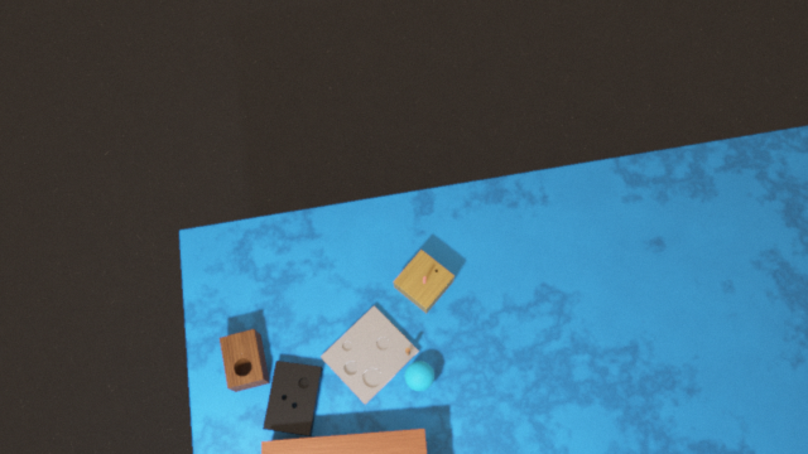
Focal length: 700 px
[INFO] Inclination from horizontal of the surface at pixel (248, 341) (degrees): 1
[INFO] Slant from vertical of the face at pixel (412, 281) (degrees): 90
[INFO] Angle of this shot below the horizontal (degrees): 70
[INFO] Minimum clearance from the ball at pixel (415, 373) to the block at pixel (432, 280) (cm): 7
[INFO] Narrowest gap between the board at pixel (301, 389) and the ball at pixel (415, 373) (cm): 11
